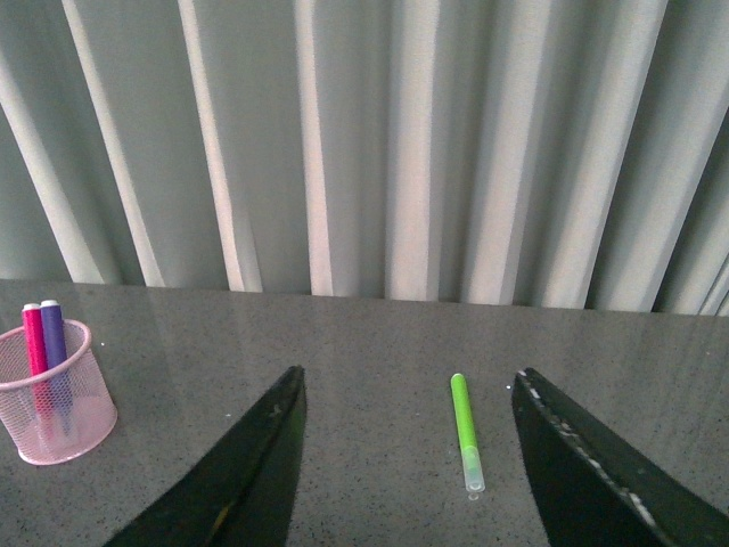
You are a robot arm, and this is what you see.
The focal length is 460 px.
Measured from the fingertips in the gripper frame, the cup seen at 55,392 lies 26 cm left, 20 cm down and 20 cm forward.
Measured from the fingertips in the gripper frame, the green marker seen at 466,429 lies 9 cm right, 26 cm down and 22 cm forward.
